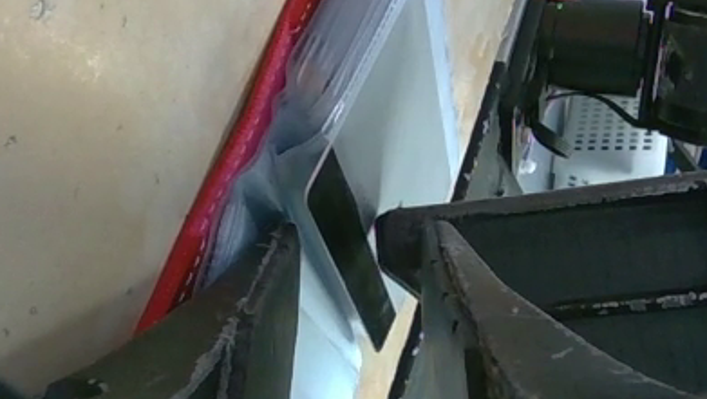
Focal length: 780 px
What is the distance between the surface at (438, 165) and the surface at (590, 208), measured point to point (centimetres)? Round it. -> Roughly 5 centimetres.
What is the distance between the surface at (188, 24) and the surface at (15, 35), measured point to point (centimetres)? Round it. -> Roughly 4 centimetres.
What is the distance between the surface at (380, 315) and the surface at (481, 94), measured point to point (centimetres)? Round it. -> Roughly 21 centimetres.
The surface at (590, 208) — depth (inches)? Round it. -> Roughly 6 inches.
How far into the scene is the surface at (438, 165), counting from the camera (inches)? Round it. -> Roughly 8 inches.
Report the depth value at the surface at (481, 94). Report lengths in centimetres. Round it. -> Roughly 38 centimetres.
